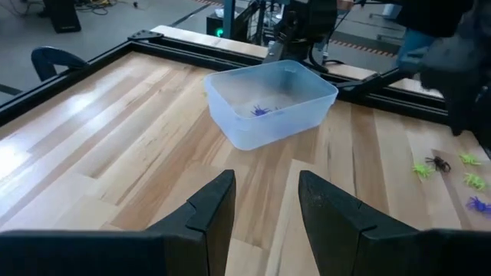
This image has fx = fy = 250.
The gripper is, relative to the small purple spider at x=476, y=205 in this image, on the left.
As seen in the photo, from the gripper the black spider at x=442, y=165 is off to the right.
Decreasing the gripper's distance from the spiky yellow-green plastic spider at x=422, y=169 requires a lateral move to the right.
